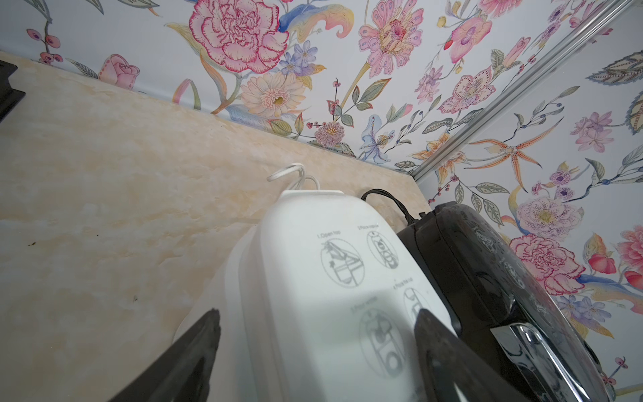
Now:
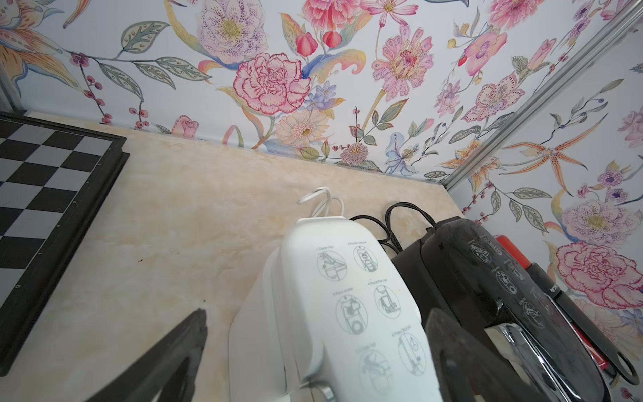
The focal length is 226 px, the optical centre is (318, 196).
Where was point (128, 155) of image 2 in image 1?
[22, 94]
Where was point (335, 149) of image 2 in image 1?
[309, 126]
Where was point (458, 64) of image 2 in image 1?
[444, 48]
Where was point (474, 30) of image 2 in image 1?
[464, 11]
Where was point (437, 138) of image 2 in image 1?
[412, 127]
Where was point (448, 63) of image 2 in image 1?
[435, 44]
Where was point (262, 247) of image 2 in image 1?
[221, 230]
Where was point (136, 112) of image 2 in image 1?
[39, 37]
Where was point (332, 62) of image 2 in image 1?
[316, 17]
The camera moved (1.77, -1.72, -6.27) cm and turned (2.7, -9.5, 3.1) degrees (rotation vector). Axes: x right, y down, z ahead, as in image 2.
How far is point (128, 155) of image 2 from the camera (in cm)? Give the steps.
Match in image 1: (22, 94)
Lens distortion: small, but non-square pixels can throw off triangulation
Depth by eye: about 41.0 cm
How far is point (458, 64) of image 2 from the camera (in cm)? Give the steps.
Match in image 1: (444, 48)
Lens distortion: small, but non-square pixels can throw off triangulation
Depth by eye: about 55.1 cm
